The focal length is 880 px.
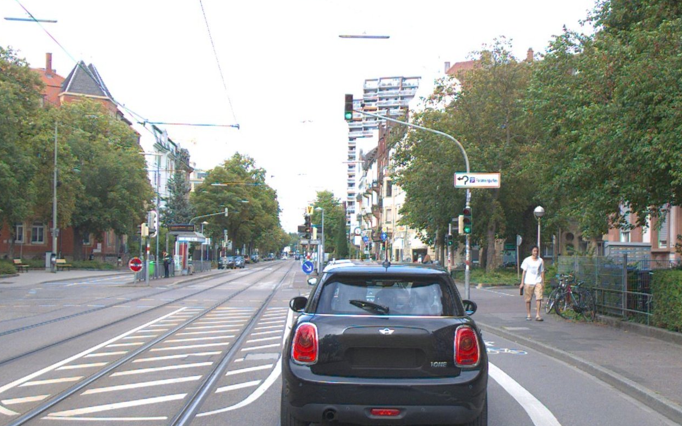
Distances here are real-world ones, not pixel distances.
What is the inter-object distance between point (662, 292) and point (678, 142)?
3399 mm

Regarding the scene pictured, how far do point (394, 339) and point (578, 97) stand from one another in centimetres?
1058

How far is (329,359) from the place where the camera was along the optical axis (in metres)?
6.69

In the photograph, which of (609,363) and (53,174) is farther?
(53,174)

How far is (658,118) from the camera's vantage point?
14399 mm

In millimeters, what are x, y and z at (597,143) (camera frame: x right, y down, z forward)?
(4571, -1178, 15525)

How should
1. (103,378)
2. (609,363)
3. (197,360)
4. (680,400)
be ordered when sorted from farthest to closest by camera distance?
(197,360)
(609,363)
(103,378)
(680,400)

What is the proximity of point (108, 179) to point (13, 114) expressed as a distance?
1026 centimetres

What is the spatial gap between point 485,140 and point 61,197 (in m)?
34.4

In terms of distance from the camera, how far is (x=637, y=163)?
14312 millimetres

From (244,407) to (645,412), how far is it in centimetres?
410

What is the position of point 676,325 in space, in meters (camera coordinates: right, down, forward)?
(5.91, 1.89, 15.15)

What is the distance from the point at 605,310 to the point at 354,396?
1459 cm

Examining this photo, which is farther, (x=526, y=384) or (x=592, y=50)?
(x=592, y=50)

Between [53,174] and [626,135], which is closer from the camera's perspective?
[626,135]

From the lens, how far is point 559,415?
856cm

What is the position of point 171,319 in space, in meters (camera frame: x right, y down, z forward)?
(-4.18, 2.52, 22.02)

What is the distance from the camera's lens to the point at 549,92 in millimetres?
15664

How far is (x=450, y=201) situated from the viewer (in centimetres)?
5051

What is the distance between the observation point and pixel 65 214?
69.7 metres

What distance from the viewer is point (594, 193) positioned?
51.5 ft

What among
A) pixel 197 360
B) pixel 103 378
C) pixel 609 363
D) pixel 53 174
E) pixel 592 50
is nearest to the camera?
pixel 103 378

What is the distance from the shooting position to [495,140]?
170 feet
